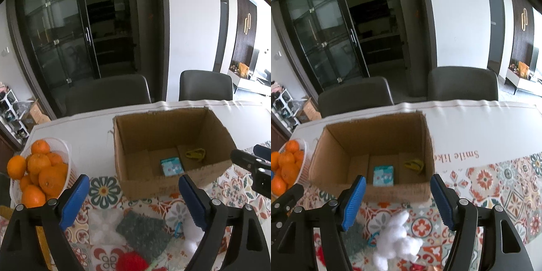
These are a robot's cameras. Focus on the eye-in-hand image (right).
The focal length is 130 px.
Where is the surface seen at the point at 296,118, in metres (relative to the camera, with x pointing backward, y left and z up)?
(-1.298, 1.513, 0.270)

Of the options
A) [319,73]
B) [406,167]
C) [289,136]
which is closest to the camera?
[406,167]

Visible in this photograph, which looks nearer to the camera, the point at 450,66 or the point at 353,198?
the point at 353,198

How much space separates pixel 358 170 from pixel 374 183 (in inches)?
3.20

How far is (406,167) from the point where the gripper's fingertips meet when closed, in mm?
208

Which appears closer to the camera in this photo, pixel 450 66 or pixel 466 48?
pixel 450 66

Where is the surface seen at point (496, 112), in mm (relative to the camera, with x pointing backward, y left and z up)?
(-444, -381, 103)

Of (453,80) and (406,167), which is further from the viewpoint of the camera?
(453,80)

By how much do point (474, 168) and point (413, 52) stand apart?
4.520 feet

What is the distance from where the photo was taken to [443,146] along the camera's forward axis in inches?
14.72

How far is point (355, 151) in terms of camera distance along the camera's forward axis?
0.35 meters

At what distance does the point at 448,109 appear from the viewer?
475 mm

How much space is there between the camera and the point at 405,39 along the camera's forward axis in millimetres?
1114

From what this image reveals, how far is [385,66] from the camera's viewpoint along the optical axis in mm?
2640

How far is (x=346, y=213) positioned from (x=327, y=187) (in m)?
0.17

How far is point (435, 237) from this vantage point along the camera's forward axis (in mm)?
220

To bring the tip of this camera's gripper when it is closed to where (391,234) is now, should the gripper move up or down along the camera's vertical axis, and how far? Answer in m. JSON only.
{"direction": "down", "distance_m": 0.151}

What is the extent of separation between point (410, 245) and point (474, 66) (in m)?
1.53

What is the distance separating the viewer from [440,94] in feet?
1.74

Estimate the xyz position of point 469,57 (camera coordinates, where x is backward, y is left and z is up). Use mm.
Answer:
(-1038, -666, 813)

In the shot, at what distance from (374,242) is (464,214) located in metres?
0.29

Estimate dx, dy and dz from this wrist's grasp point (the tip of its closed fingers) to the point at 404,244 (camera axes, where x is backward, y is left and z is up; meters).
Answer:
(-0.048, -0.007, -0.154)

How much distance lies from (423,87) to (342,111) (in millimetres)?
1294

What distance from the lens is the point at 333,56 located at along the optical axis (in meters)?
1.05

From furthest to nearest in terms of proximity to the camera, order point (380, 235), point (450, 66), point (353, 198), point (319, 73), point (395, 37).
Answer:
1. point (395, 37)
2. point (319, 73)
3. point (450, 66)
4. point (380, 235)
5. point (353, 198)

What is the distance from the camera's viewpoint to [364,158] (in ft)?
1.19

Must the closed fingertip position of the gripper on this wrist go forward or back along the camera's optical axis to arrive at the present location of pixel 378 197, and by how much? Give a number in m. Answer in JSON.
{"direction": "forward", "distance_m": 0.101}
